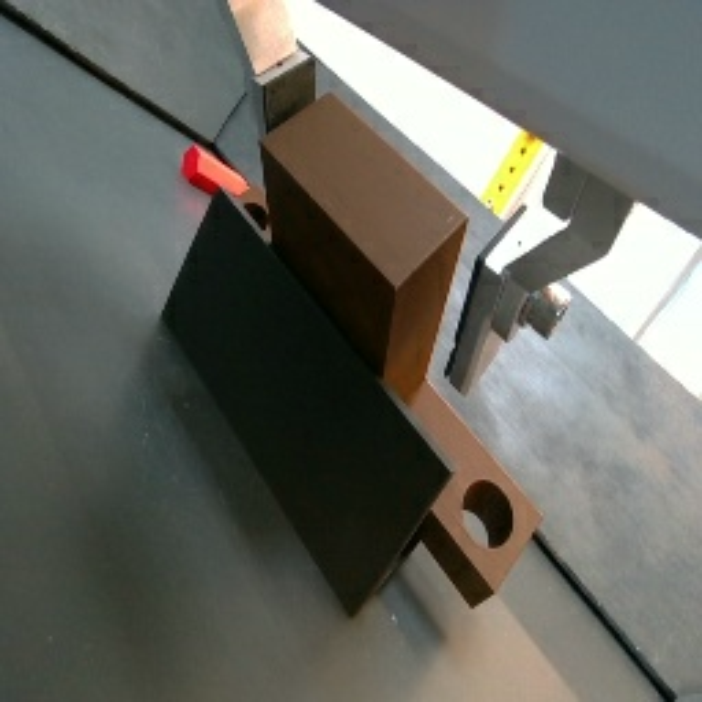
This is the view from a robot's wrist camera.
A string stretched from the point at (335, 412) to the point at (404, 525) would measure 0.034 metres.
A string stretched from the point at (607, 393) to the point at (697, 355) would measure 0.251 metres.
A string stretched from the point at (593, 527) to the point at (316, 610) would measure 0.280 metres.
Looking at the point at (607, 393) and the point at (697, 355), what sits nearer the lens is the point at (607, 393).
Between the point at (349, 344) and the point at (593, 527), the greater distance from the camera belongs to the point at (593, 527).
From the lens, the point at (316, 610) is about 0.127 metres away.
